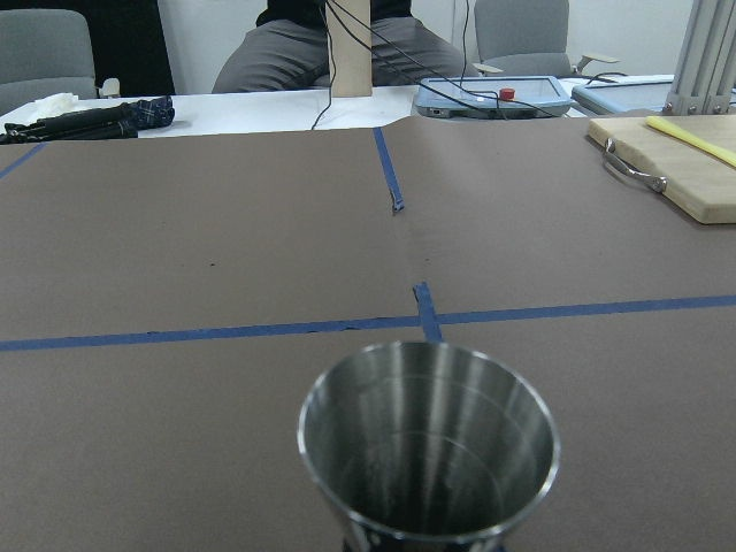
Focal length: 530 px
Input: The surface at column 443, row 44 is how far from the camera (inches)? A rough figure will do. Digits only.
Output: 56
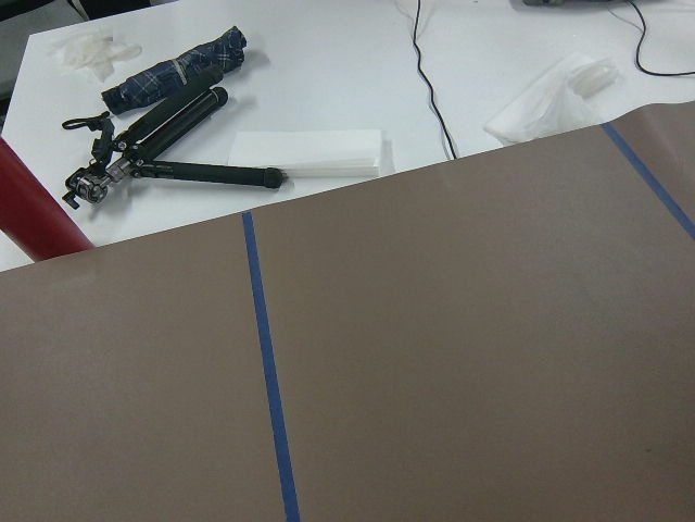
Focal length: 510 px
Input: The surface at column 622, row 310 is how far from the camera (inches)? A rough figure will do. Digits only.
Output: 17
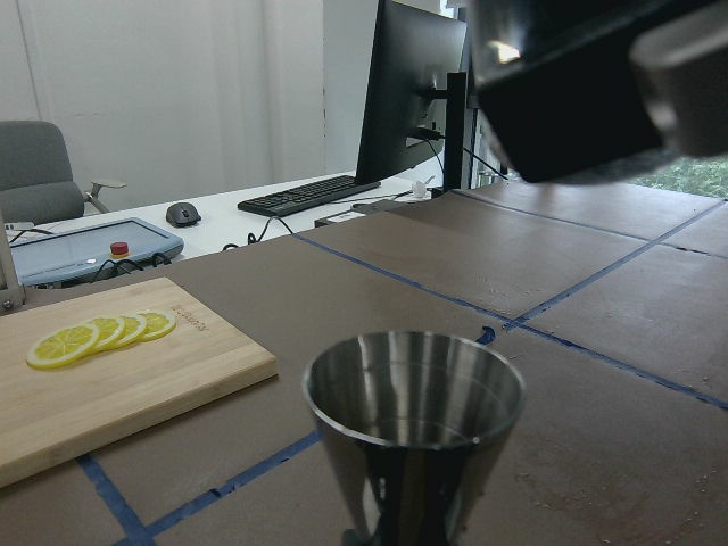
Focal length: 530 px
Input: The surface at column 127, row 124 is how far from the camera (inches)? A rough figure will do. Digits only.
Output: 96
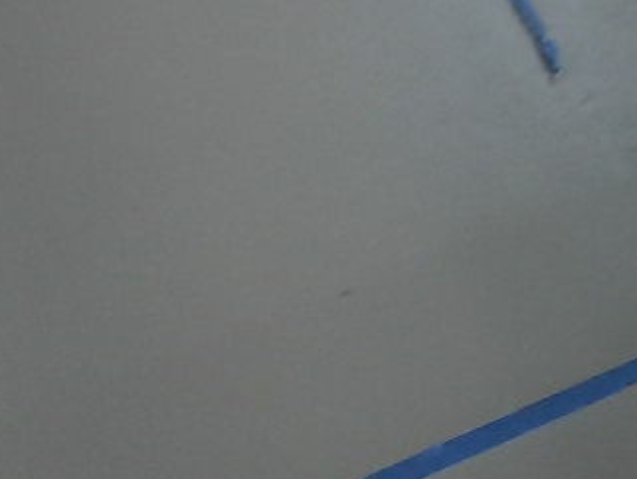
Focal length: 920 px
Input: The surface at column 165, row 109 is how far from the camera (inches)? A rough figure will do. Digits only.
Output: 18
